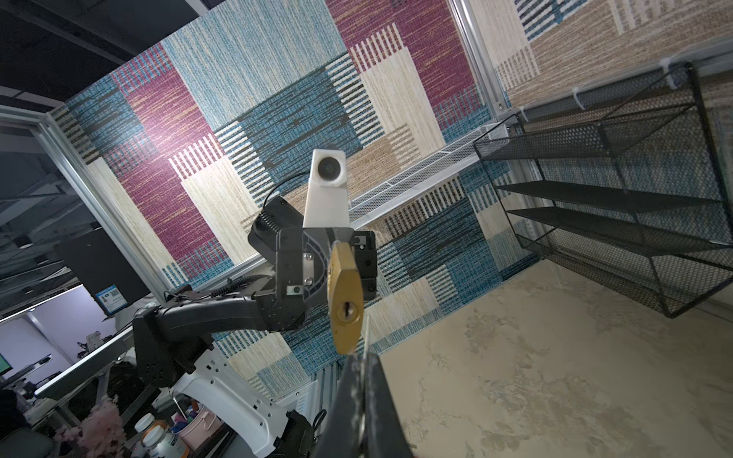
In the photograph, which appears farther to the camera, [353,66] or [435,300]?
[435,300]

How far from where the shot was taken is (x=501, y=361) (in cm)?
53.3

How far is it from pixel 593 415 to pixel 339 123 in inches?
28.43

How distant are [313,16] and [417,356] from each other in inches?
32.88

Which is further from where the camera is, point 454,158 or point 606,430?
point 454,158

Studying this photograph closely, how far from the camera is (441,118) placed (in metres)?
0.704

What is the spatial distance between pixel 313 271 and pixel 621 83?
500 millimetres

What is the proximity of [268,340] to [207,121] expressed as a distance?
59.7cm

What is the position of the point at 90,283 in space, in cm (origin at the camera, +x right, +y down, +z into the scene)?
(-76.3, 15.0, 72.2)

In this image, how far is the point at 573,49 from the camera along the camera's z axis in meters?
0.458

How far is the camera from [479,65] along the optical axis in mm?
674

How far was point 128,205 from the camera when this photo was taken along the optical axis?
66.9 centimetres

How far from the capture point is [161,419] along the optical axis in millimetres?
739

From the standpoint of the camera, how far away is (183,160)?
0.663 m

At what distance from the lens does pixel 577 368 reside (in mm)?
449

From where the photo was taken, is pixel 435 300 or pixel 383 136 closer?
pixel 383 136

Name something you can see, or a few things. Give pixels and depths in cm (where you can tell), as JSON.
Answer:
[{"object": "small silver key", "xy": [367, 337]}, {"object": "keyhole", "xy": [347, 308], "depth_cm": 13.9}]

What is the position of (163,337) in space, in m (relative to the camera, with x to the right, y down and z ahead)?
(-0.305, 0.162, 0.397)
